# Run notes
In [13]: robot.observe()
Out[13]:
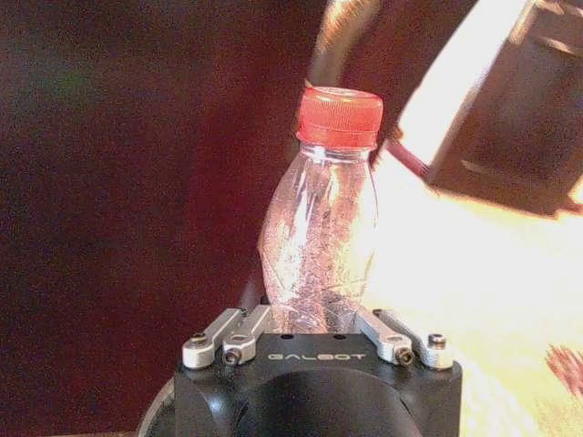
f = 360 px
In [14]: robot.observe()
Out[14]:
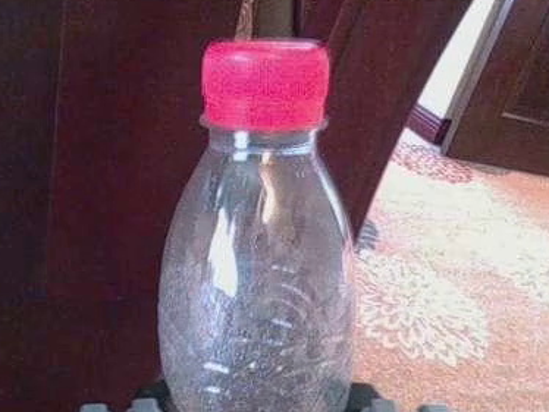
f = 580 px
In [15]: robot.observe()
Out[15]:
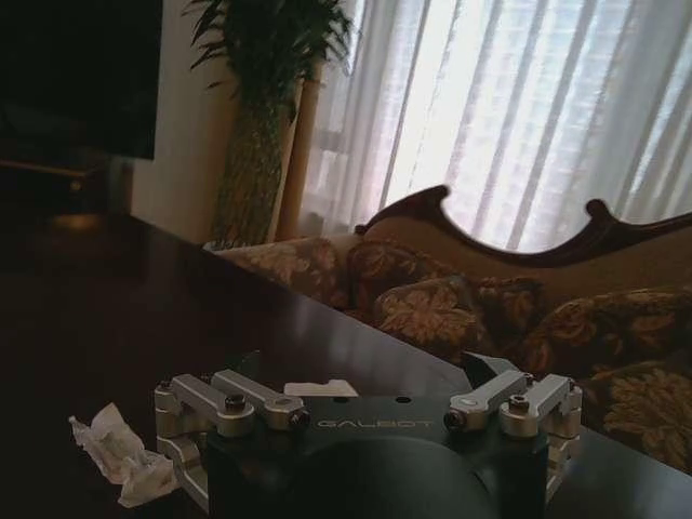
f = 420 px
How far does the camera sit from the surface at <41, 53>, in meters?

The camera is 1.857 metres from the surface at <41, 53>.

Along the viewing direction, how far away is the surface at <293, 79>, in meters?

Its depth is about 2.000 metres.

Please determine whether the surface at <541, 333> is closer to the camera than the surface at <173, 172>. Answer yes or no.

yes

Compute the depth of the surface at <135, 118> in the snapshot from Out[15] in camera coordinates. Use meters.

2.129 metres from the camera.

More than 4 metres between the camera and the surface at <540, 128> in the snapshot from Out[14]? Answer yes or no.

no

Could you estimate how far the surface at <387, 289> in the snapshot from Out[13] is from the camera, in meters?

It's roughly 1.026 metres from the lens.

